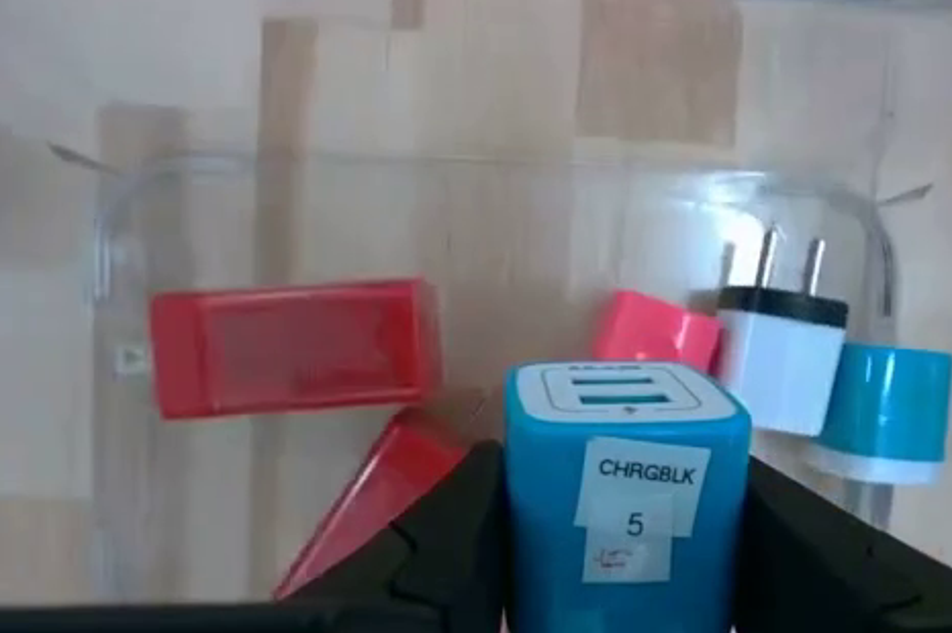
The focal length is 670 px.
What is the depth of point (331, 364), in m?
0.141
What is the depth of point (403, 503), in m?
0.160
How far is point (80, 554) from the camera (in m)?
0.189
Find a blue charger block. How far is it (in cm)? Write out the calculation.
Pixel: (626, 429)
Edge pixels: (512, 526), (737, 524)
Span in pixels = √((737 - 512)² + (526 - 524)²) = 225 px
True span ≈ 2.8 cm
Depth = focal length · true span / span in pixels = 670 · 2.8 / 225 = 8.3 cm
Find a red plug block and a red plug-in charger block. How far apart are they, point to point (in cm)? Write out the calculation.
Red plug block: pixel (654, 329), depth ≈ 15.9 cm
Red plug-in charger block: pixel (299, 348), depth ≈ 14.0 cm
Gap in the image plane ≈ 7.8 cm
Depth gap = 15.9 - 14.0 = 1.9 cm
Total distance = √(gap in the image plane² + depth gap²) = √(7.8² + 1.9²) = 8.0 cm
